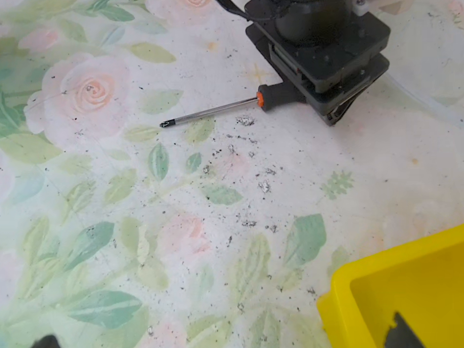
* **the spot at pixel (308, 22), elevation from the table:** 11.9 cm
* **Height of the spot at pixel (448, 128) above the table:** 0.0 cm
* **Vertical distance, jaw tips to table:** 16.6 cm
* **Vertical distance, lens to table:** 27.3 cm
